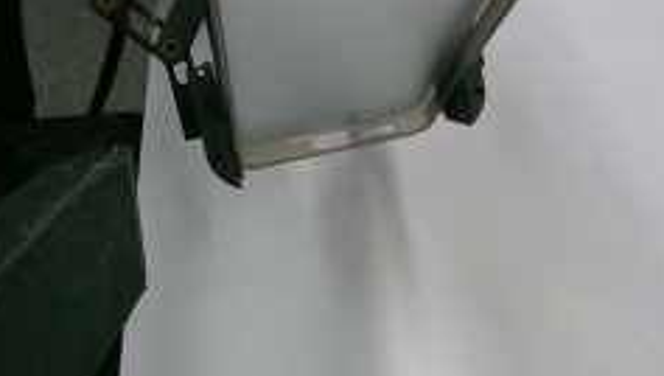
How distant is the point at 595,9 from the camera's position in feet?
1.166

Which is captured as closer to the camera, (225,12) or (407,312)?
(225,12)

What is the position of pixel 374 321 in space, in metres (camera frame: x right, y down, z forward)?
(0.017, 0.053, 0.248)

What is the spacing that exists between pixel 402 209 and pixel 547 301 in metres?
0.073

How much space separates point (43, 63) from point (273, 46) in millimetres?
1178

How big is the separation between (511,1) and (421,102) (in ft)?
0.225

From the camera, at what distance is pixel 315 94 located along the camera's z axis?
0.649 ft

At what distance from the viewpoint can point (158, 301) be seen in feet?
0.818

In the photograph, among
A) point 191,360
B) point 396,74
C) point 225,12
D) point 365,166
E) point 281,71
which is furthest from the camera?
point 365,166

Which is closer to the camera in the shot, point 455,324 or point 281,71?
point 281,71

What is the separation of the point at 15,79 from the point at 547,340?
18.92 inches

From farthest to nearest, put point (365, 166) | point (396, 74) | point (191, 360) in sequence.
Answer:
point (365, 166) > point (191, 360) > point (396, 74)

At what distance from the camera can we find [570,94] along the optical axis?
0.318 m

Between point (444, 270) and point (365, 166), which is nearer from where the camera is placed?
point (444, 270)

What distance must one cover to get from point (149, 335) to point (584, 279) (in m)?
0.179

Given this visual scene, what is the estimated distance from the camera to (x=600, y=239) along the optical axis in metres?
0.271

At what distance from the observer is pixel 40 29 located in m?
1.242

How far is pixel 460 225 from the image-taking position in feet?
0.895

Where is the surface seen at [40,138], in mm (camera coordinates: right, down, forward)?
(-206, -36, 446)

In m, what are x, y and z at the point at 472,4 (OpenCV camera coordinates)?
(0.041, -0.053, 0.171)

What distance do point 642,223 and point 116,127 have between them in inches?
14.21

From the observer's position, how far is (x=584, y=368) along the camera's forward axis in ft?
0.787

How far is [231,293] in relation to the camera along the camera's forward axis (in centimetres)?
25.2
